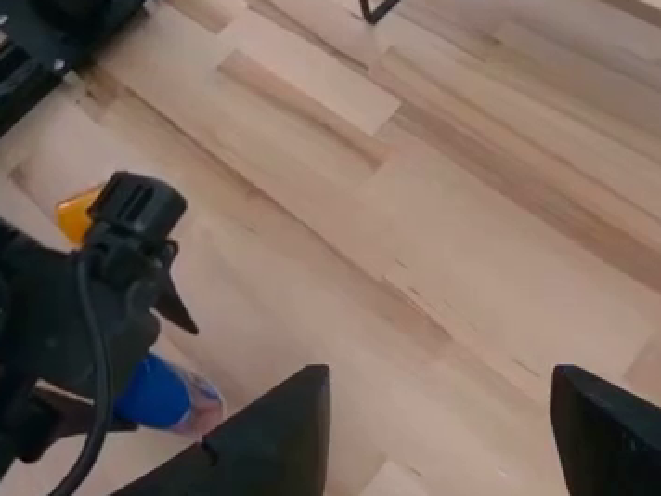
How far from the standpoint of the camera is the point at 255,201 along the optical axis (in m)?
0.514

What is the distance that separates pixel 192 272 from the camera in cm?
50.0

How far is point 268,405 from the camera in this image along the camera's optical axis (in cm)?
8.6

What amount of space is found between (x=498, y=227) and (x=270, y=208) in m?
0.186

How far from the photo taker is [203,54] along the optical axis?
602 mm

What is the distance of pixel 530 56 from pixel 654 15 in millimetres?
185

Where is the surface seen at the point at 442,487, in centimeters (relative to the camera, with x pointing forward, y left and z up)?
(37.8, -7.3, -15.6)

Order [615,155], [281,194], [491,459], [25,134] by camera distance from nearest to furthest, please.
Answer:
[491,459]
[615,155]
[281,194]
[25,134]

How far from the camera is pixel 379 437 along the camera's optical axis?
403mm

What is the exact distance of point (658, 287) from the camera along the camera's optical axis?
1.299 feet

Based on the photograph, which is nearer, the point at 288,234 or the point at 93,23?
the point at 288,234

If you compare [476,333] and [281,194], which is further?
[281,194]

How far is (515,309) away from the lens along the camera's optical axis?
0.416m

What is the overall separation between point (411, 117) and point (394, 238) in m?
0.112

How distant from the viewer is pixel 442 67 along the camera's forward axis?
20.57 inches

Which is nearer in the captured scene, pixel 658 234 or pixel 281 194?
pixel 658 234

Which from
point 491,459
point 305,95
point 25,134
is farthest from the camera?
point 25,134

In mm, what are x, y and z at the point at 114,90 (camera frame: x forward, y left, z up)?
(611, 205, 151)

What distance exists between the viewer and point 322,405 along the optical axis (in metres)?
0.092

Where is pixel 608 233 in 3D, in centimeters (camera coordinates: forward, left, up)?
(42.2, -20.2, 1.1)

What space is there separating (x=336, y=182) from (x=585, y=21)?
0.836 feet

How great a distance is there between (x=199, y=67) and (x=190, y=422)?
0.347m

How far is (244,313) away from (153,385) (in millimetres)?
123
